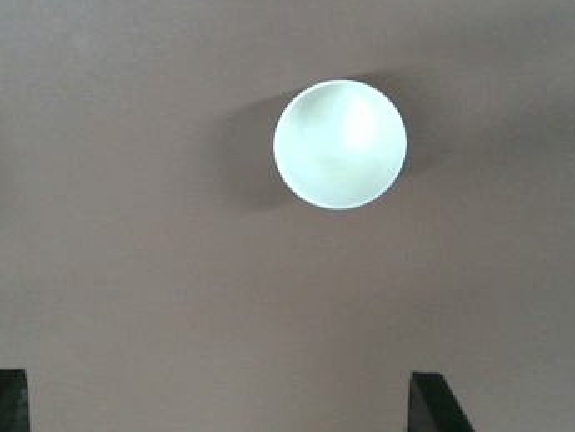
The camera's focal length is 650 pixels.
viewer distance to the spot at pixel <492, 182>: 47 centimeters
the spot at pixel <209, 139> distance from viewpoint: 46 centimeters
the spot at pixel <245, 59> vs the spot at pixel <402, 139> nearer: the spot at pixel <402, 139>
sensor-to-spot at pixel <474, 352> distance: 51 centimeters
